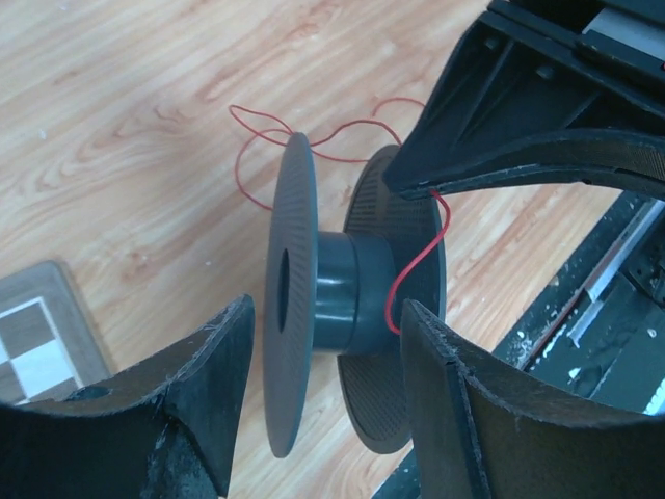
> The spot at pixel <130, 29> is how far from the camera?
41.3 centimetres
> The spot at pixel <533, 48> is how far from the camera?
15.8 centimetres
> The spot at pixel <342, 311> is how far from the camera?
23.5 centimetres
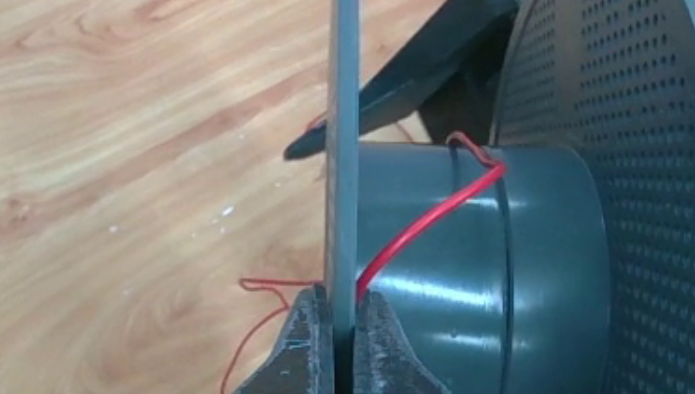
> The spot at pixel <641, 215> is how far from the camera?
15.5 centimetres
> The spot at pixel <505, 154> is how far from the camera?
18.9 centimetres
> The spot at pixel <423, 264> is how far from the camera?
17.1 centimetres
